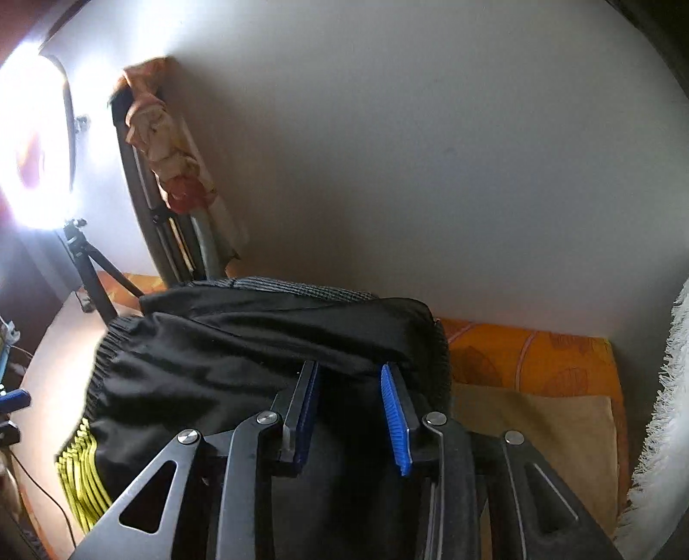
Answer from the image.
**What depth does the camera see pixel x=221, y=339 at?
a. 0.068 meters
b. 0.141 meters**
b. 0.141 meters

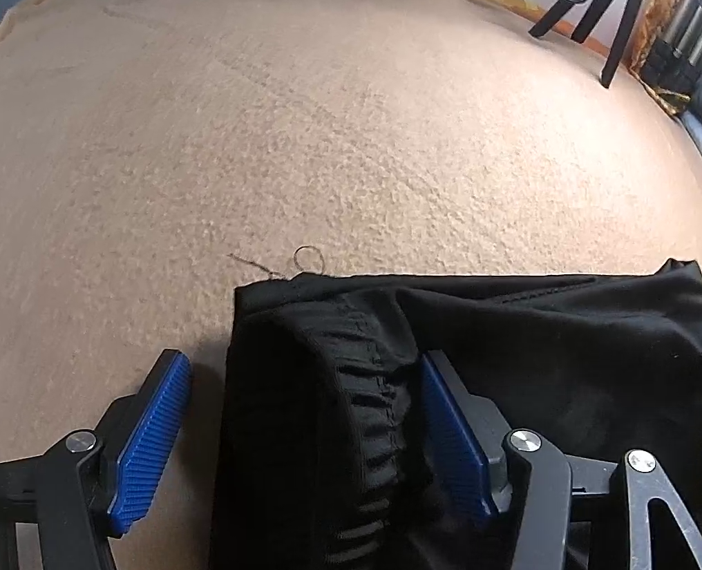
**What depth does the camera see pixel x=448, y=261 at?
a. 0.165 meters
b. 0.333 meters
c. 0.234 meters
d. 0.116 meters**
a. 0.165 meters

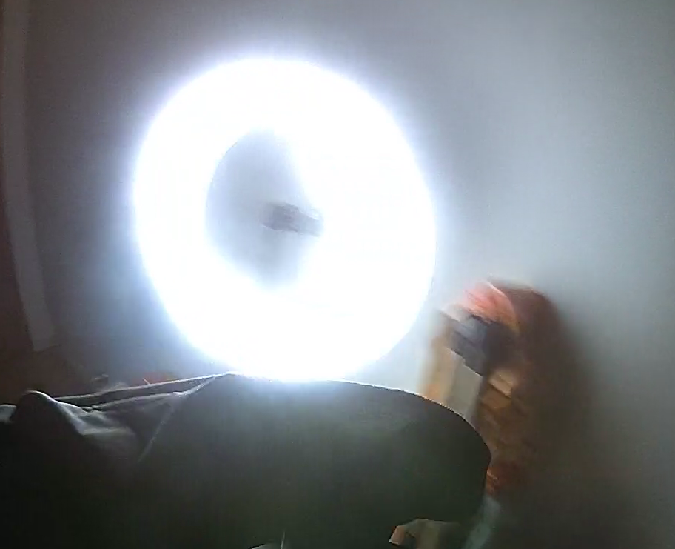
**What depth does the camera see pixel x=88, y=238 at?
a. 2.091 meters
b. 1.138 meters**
b. 1.138 meters

